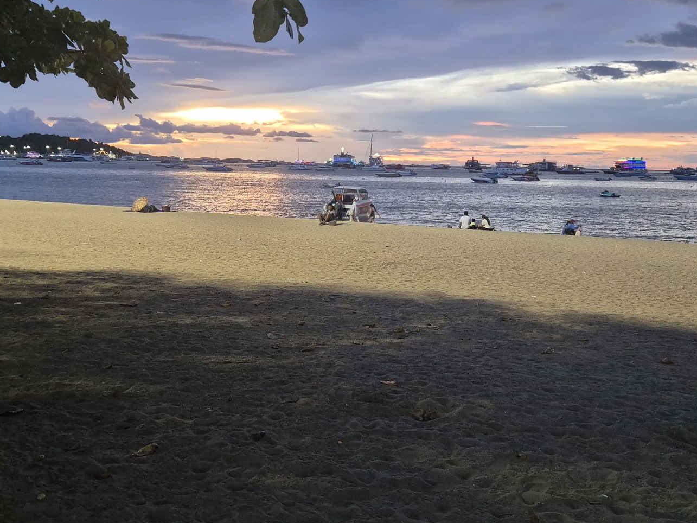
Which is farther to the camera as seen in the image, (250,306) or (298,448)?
(250,306)

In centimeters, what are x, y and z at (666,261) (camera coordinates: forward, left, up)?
(1675, -828, 2)

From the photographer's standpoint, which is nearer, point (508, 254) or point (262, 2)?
point (262, 2)

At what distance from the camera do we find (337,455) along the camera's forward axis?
438 cm

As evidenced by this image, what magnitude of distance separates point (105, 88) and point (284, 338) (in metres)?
3.37

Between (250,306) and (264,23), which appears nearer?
(264,23)

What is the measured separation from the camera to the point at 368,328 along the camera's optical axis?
8205 millimetres

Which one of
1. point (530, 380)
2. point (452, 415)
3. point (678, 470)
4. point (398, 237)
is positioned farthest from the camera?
point (398, 237)

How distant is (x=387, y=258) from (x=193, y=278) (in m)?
5.60

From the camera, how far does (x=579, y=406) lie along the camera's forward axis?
218 inches

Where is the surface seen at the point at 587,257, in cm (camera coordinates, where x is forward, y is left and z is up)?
(1700, -632, 10)

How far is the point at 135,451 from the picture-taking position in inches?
169

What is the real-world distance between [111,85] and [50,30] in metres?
0.79

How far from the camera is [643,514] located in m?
3.74

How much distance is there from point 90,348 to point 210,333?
1.41m

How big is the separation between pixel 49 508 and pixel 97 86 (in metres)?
4.30

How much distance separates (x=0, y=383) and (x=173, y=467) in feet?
7.64

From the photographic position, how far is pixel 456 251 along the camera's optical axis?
17752 mm

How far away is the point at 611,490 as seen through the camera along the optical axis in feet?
13.2

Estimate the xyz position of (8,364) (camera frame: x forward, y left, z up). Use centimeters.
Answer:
(602, 323, -97)

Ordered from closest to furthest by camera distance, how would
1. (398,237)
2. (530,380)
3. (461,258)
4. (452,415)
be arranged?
1. (452,415)
2. (530,380)
3. (461,258)
4. (398,237)

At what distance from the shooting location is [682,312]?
10151mm

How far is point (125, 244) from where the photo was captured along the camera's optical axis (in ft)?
55.4
